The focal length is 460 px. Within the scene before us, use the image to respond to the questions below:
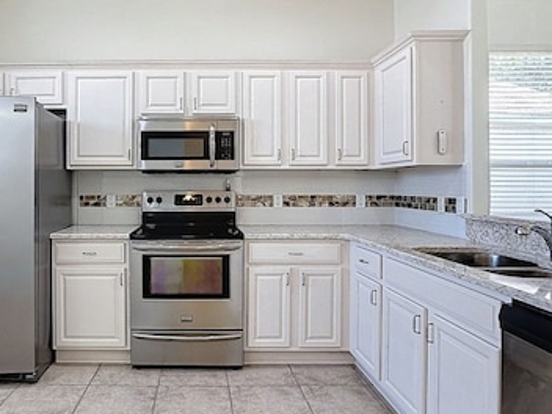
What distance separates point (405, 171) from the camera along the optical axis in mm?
3998

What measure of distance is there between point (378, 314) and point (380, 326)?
7 centimetres

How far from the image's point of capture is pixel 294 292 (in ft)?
11.2

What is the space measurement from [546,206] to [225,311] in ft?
6.73

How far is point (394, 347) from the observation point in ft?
9.05

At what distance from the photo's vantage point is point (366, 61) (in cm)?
381

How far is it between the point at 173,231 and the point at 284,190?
105 cm

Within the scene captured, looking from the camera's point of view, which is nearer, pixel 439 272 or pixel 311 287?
pixel 439 272

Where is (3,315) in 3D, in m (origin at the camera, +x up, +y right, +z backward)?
(-0.71, -1.77, -2.78)

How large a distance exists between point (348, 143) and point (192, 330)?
1.90 meters

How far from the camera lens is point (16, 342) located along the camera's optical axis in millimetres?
2808

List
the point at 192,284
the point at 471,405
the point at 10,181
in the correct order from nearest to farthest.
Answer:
1. the point at 471,405
2. the point at 10,181
3. the point at 192,284

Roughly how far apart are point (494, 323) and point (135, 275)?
2211 millimetres

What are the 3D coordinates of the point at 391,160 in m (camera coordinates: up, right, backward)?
(0.34, 0.79, -3.51)

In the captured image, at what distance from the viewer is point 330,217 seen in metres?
4.15

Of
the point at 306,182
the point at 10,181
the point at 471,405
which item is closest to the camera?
the point at 471,405

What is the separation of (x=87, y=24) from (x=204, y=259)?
7.49 feet

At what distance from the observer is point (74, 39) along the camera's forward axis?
3.70 meters

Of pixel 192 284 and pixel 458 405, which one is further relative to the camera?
pixel 192 284

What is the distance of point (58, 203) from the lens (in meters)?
3.31

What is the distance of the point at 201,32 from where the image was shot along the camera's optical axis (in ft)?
12.7

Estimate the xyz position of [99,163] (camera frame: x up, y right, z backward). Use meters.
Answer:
(0.34, -1.41, -3.50)

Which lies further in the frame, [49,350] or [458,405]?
[49,350]
